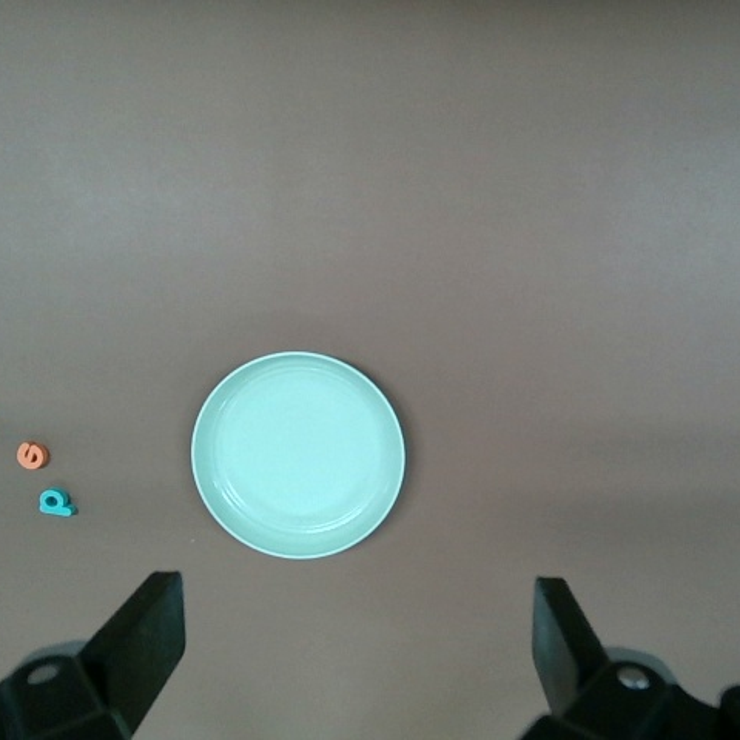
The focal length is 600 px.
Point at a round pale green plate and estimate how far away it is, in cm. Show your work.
Position in the image: (298, 454)
Edge pixels: (191, 454), (404, 454)
Size in the image = 404 - 191 = 213 px
True size ≈ 20.0 cm
Depth = focal length × true size / size in the image = 600 × 20.0 / 213 = 56.3 cm
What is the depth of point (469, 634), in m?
0.602
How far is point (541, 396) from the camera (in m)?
0.567
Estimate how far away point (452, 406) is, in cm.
57.0
